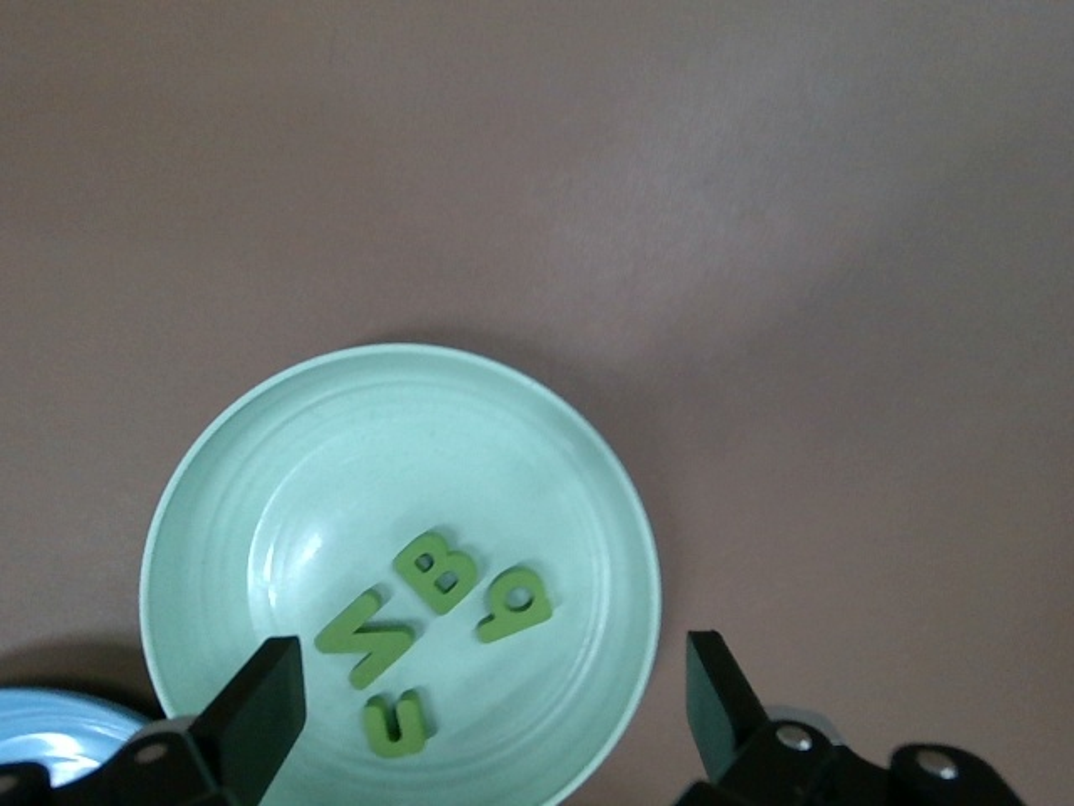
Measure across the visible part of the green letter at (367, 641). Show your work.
Real span ~ 3.0 cm
Edge pixels: (340, 613), (390, 665)
Span in pixels = sqrt((390 - 340)**2 + (665 - 613)**2) = 72 px
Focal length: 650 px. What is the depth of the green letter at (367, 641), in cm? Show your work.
Distance from the camera = focal length * real span / span in pixels = 650 * 3.0 / 72 = 27.1 cm
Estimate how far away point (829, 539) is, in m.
0.278
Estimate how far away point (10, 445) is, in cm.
26.8
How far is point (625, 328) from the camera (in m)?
0.274
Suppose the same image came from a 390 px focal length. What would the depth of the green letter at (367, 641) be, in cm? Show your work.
Distance from the camera = focal length * real span / span in pixels = 390 * 3.0 / 72 = 16.2 cm
